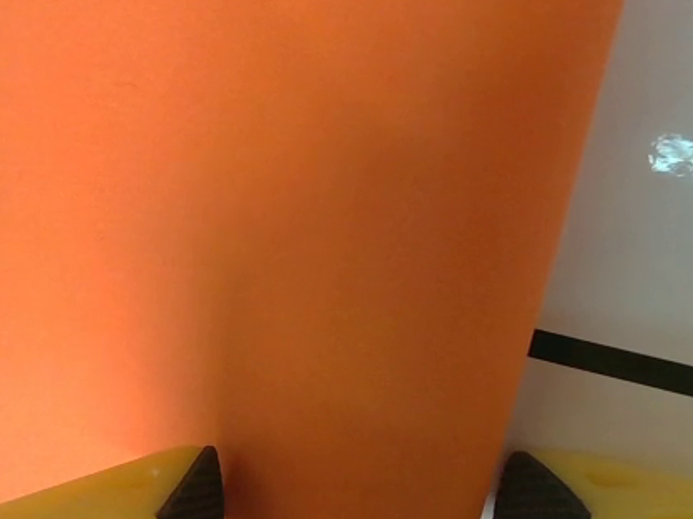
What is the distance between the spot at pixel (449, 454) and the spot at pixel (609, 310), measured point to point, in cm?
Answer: approx. 2.8cm
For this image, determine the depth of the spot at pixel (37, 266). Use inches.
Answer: approx. 3.9in
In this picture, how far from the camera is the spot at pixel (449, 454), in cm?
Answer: approx. 8.8cm
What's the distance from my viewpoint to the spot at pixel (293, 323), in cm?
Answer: approx. 8.8cm
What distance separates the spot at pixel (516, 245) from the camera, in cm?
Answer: approx. 7.8cm
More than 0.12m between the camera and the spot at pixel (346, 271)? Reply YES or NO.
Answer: NO
